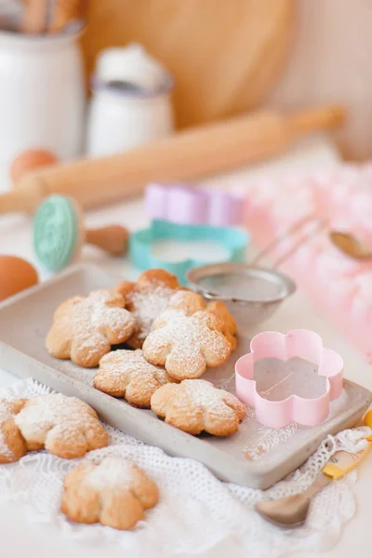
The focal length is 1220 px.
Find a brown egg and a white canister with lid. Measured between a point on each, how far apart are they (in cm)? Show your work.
Brown egg: pixel (31, 162), depth: about 110.2 cm
White canister with lid: pixel (128, 101), depth: about 114.2 cm
Offset across the image: about 10.5 cm
Depth offset = 114.2 - 110.2 = 4.0 cm
Straight-line distance = sqrt(offset across the image^2 + depth offset^2) = sqrt(10.5^2 + 4.0^2) = 11.2 cm
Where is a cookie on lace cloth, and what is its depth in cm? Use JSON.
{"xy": [108, 493], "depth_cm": 70.5}
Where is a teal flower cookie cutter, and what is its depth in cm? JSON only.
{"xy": [184, 235], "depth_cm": 100.2}
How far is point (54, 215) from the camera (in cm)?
95.4
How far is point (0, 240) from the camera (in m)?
1.016
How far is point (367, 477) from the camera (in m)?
0.747
